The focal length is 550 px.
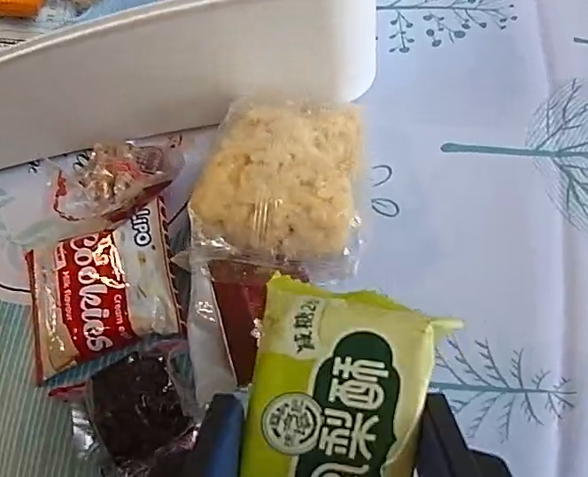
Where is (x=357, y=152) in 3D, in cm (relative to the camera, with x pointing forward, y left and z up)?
(21.7, -2.5, 3.5)

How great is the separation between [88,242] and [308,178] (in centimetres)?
10.8

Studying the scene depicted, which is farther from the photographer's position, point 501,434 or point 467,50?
point 467,50

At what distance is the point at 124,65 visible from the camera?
0.730 feet

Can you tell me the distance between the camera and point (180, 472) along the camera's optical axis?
0.089 meters

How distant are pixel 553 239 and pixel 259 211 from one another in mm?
124

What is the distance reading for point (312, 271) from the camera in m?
0.202

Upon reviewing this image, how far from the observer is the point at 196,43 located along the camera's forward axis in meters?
0.212

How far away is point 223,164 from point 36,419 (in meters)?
0.146

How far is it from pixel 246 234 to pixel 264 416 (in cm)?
9.3

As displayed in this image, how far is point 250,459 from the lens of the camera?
0.109 meters

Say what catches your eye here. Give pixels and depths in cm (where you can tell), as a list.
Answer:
- yellow-green pastry packet (336, 446): 10.7 cm
- white bin (150, 92): 24.2 cm
- clear wrapper (114, 180)
- dark wrapped snack (141, 411): 19.5 cm
- rice puff cake (278, 180): 20.2 cm

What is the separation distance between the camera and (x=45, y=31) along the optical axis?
0.282 meters

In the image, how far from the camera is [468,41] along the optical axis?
0.271 m

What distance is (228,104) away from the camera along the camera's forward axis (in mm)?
254

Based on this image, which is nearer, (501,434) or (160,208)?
(501,434)

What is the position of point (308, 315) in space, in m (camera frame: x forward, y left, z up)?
(0.121, -0.003, -0.017)

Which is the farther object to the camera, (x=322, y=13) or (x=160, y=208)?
(x=160, y=208)
